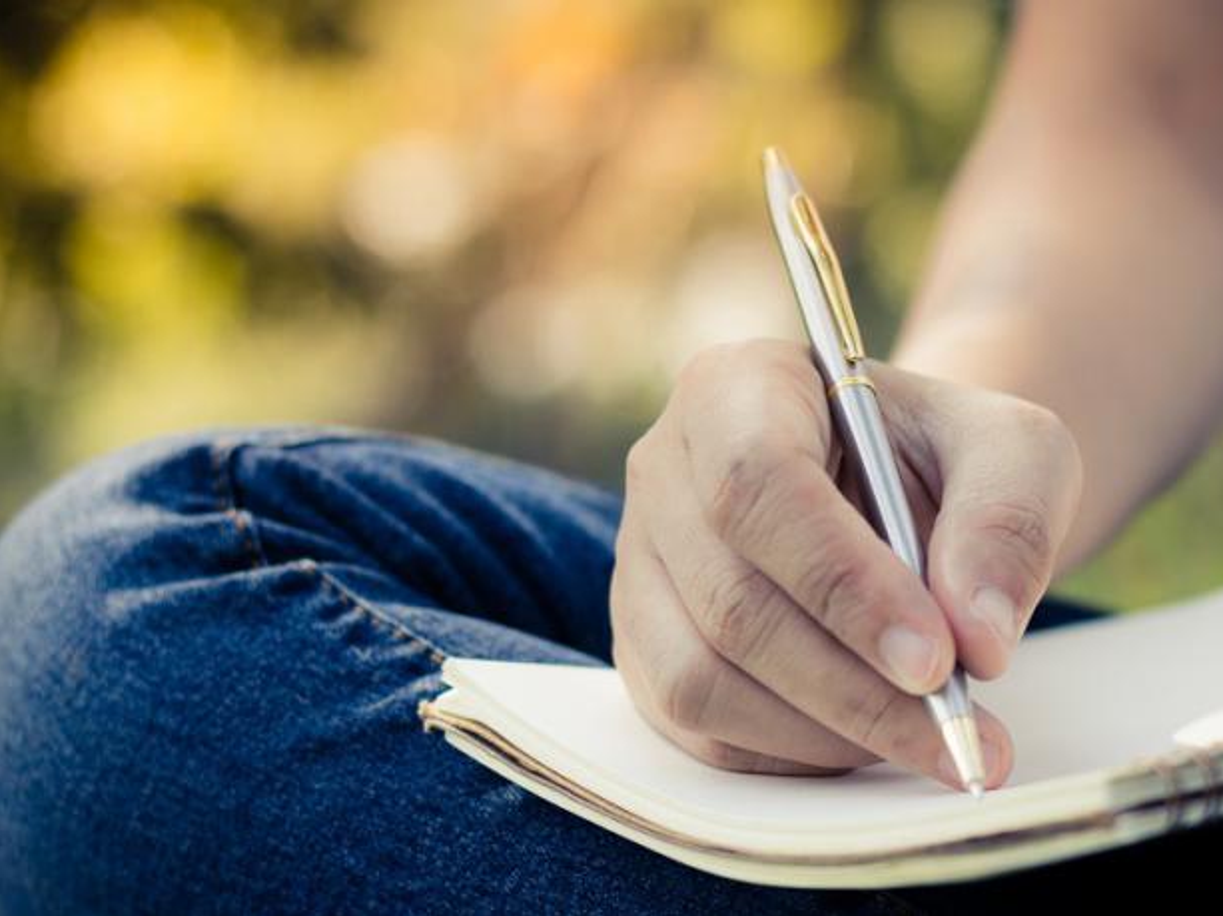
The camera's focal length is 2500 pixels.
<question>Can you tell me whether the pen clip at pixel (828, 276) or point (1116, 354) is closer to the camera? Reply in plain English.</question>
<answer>The pen clip at pixel (828, 276), I think.</answer>
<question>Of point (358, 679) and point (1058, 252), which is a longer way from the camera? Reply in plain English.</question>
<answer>Farther: point (1058, 252)</answer>
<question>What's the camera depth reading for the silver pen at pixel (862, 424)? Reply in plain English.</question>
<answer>Roughly 462 millimetres.</answer>
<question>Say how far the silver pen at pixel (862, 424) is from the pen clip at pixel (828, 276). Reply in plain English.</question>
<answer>Just about 46 millimetres.</answer>
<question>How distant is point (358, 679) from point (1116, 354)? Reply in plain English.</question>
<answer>228 millimetres</answer>
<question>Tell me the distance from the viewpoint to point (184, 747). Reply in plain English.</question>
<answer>496 millimetres, roughly.</answer>
